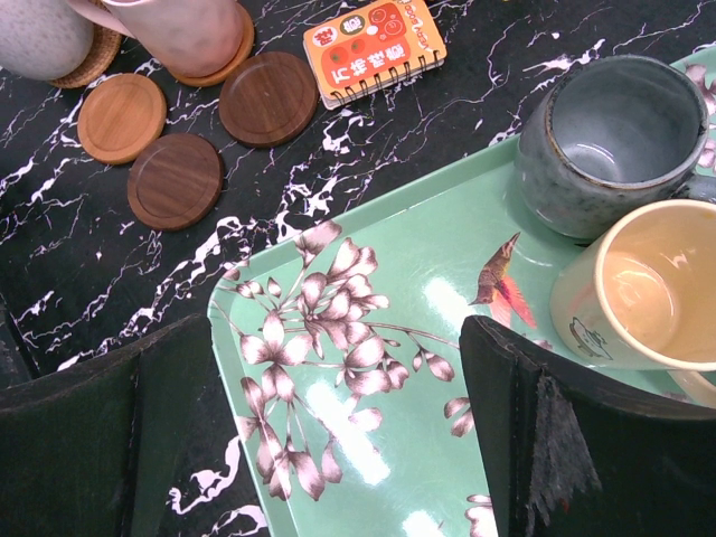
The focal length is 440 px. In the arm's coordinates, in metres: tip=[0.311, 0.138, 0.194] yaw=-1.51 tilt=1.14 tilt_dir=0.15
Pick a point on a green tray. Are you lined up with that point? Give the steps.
Green tray: pixel (371, 455)
Spot straight below the gripper: (390, 355)
Error right in the picture ~ -0.015 m
Error up in the picture ~ -0.068 m
Picture right, in the arm's axes = (cos(yaw), sin(yaw)) = (cos(-1.51), sin(-1.51)) = (0.061, -0.998)
Picture up, in the arm's axes = (-sin(yaw), cos(yaw)) = (0.998, 0.061)
Move = error right * picture right + error up * picture up = -0.015 * (0.061, -0.998) + (-0.068) * (0.998, 0.061) = (-0.069, 0.011) m
Goal = tip + move = (0.311, 0.138) + (-0.069, 0.011) = (0.242, 0.149) m
Distance to move = sqrt((-0.069)**2 + 0.011**2) = 0.070 m
Lined up (within 0.02 m)? 0.070 >= 0.02, so no
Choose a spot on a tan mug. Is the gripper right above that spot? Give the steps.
Tan mug: pixel (632, 304)
Spot straight below the gripper: (390, 355)
Error right in the picture ~ 0.160 m
Error up in the picture ~ 0.028 m
Picture right, in the arm's axes = (cos(yaw), sin(yaw)) = (cos(-1.51), sin(-1.51)) = (0.061, -0.998)
Picture up, in the arm's axes = (-sin(yaw), cos(yaw)) = (0.998, 0.061)
Move = error right * picture right + error up * picture up = 0.160 * (0.061, -0.998) + 0.028 * (0.998, 0.061) = (0.038, -0.158) m
Goal = tip + move = (0.311, 0.138) + (0.038, -0.158) = (0.349, -0.020) m
Distance to move = sqrt(0.038**2 + (-0.158)**2) = 0.163 m
Lined up (within 0.02 m)? 0.163 >= 0.02, so no
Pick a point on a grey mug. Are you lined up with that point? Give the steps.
Grey mug: pixel (612, 142)
Spot straight below the gripper: (390, 355)
Error right in the picture ~ 0.159 m
Error up in the picture ~ 0.138 m
Picture right, in the arm's axes = (cos(yaw), sin(yaw)) = (cos(-1.51), sin(-1.51)) = (0.061, -0.998)
Picture up, in the arm's axes = (-sin(yaw), cos(yaw)) = (0.998, 0.061)
Move = error right * picture right + error up * picture up = 0.159 * (0.061, -0.998) + 0.138 * (0.998, 0.061) = (0.147, -0.150) m
Goal = tip + move = (0.311, 0.138) + (0.147, -0.150) = (0.458, -0.012) m
Distance to move = sqrt(0.147**2 + (-0.150)**2) = 0.210 m
Lined up (within 0.02 m)? 0.210 >= 0.02, so no
